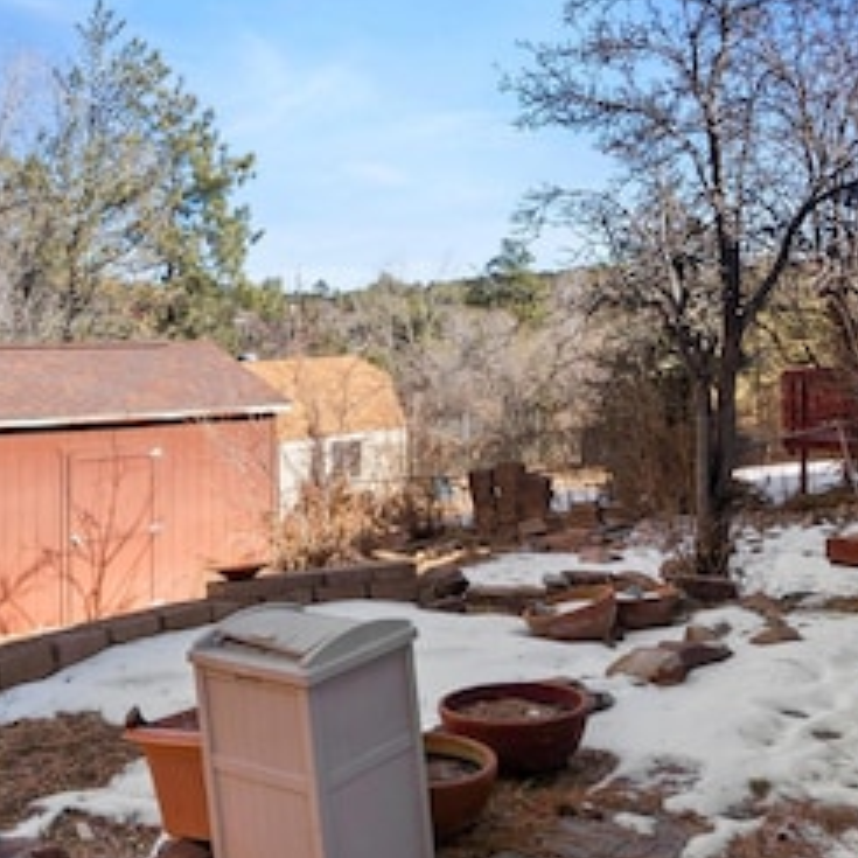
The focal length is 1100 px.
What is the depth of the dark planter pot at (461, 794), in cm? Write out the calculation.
Endpoints: (437, 729), (449, 844)
True span ≈ 35.6 cm
Span in the image = √((449 − 437)² + (844 − 729)²) = 116 px
Depth = focal length × true span / span in the image = 1100 × 35.6 / 116 = 337.6 cm
